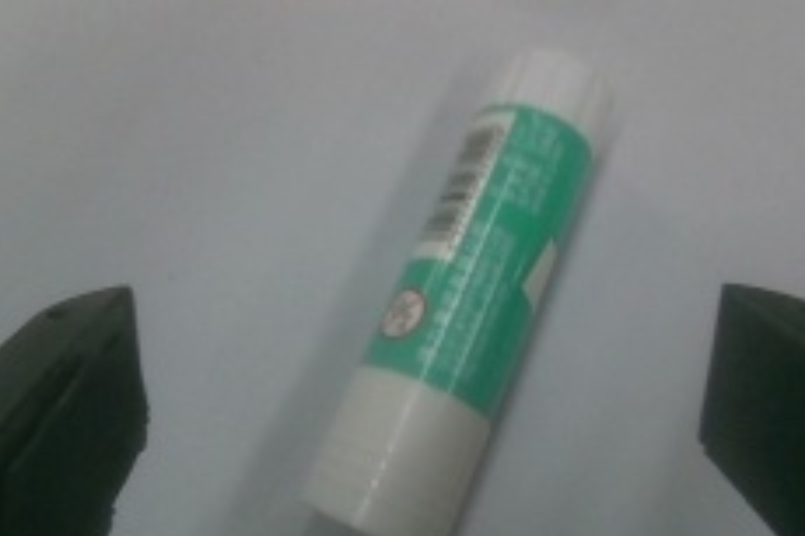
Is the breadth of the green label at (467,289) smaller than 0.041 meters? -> yes
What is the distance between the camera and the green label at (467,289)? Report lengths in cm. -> About 13.1 centimeters.
